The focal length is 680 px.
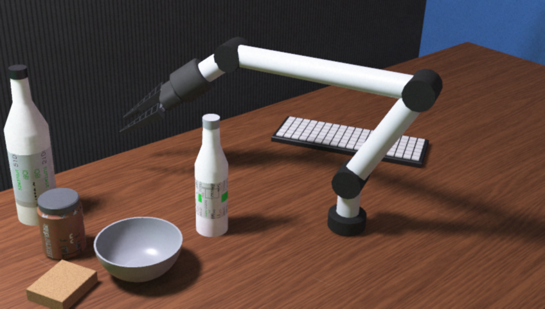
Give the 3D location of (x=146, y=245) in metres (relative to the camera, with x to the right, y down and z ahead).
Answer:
(-0.224, 0.162, 1.217)

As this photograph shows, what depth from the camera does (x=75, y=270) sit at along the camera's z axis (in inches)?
44.69

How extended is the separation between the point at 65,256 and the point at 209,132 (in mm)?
330

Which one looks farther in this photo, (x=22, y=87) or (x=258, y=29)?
(x=258, y=29)

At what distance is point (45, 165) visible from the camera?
4.094 feet

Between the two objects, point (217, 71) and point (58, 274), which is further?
point (217, 71)

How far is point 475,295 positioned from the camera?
45.20 inches

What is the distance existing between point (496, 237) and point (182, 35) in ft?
3.129

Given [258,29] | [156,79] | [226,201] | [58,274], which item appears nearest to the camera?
[58,274]

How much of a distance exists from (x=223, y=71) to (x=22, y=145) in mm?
403

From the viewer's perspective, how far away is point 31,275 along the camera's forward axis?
115.6 cm

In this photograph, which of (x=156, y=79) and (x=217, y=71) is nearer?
(x=217, y=71)

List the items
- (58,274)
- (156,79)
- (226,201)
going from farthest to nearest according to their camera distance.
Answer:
(156,79) → (226,201) → (58,274)

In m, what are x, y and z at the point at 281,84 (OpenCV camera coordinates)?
(0.029, -0.219, 2.123)

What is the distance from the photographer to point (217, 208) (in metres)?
1.248

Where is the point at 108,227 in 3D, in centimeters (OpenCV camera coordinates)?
(-28.4, 12.7, 118.6)

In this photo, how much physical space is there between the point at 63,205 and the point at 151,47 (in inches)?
27.50

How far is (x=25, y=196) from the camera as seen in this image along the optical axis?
125.7 centimetres

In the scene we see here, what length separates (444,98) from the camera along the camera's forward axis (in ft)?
6.275

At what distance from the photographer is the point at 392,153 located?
1564 mm

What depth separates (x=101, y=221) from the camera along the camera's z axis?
130.8 cm

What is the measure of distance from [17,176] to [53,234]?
0.153 m

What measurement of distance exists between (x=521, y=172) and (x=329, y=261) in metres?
0.583
